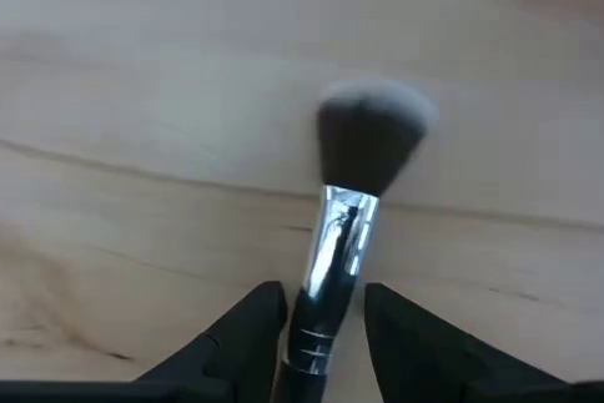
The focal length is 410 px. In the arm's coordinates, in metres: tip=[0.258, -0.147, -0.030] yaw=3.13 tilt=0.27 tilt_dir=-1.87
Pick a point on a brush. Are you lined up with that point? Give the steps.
Brush: pixel (345, 237)
Where the gripper would land: (320, 296)
Offset right in the picture ≈ 0.003 m
Offset up in the picture ≈ 0.017 m
Picture right, in the arm's axes = (cos(yaw), sin(yaw)) = (cos(3.13), sin(3.13)) = (-1.000, 0.012)
Picture up, in the arm's axes = (-sin(yaw), cos(yaw)) = (-0.012, -1.000)
Move = offset right × picture right + offset up × picture up = 0.003 × (-1.000, 0.012) + 0.017 × (-0.012, -1.000) = (-0.003, -0.017) m
New position = tip + move = (0.258, -0.147) + (-0.003, -0.017) = (0.255, -0.164) m
Distance to move = √((-0.003)² + (-0.017)²) = 0.017 m
Lined up (within 0.02 m)? 0.017 < 0.02, so yes
